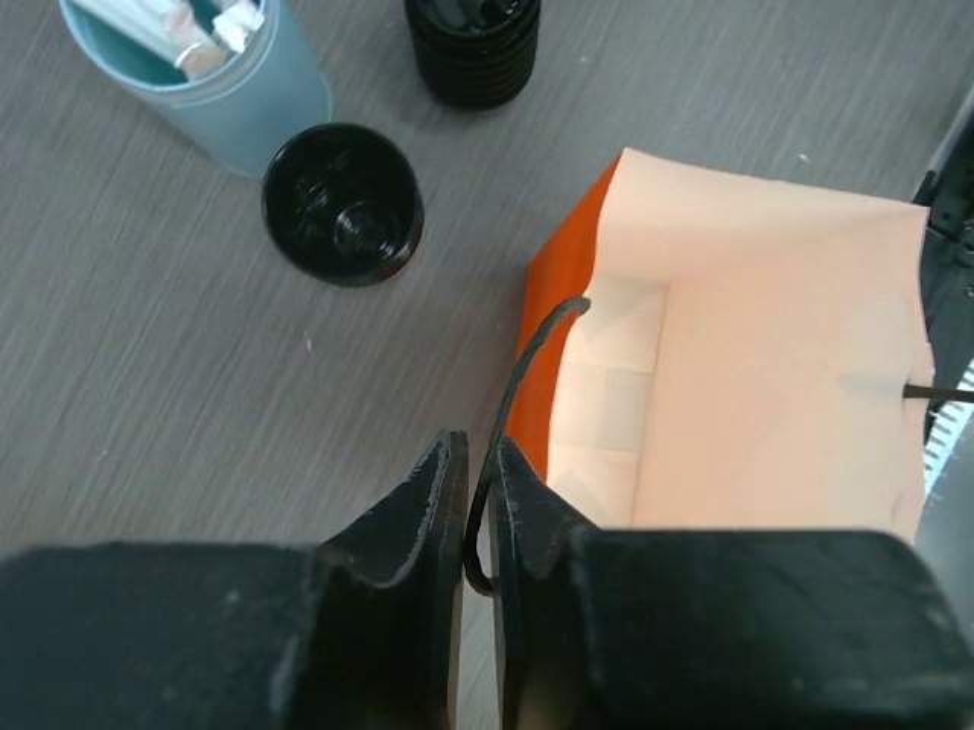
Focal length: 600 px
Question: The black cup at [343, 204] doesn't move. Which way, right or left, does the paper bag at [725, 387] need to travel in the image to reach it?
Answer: left

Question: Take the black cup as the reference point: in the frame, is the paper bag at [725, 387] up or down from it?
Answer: down

